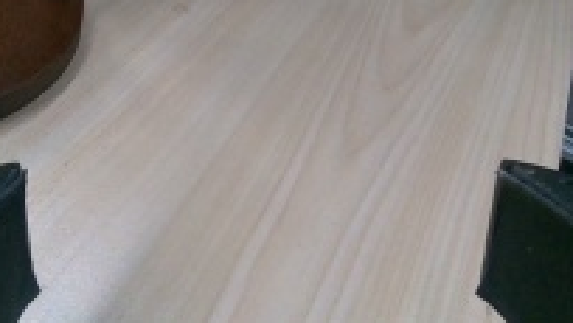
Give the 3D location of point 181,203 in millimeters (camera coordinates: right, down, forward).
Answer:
(-31, 12, 174)

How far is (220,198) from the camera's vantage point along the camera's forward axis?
18.1cm

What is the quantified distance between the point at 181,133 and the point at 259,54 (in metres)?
0.05

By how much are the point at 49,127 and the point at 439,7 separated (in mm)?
190

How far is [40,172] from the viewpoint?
163 millimetres

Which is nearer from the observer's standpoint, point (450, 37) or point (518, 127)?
point (518, 127)

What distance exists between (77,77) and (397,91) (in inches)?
4.74

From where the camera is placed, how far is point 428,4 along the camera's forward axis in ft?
0.94

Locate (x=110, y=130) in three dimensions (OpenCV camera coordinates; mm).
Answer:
(-54, -9, 180)

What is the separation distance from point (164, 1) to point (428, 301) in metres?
0.14

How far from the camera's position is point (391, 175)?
0.695ft

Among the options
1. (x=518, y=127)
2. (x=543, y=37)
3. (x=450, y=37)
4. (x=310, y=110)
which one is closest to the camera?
(x=310, y=110)

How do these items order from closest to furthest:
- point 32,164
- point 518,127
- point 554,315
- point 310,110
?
point 554,315, point 32,164, point 310,110, point 518,127

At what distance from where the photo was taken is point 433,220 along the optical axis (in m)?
0.21

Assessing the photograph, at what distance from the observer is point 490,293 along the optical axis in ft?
0.34

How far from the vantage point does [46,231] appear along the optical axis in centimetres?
15.4

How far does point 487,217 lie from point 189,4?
13.0 cm

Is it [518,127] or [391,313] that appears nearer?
[391,313]

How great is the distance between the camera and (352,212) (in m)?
0.20

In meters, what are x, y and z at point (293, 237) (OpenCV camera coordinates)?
(0.001, 0.022, 0.182)

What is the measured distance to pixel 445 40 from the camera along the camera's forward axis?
272 mm

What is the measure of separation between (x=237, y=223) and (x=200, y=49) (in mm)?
71

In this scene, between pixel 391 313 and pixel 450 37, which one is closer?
pixel 391 313
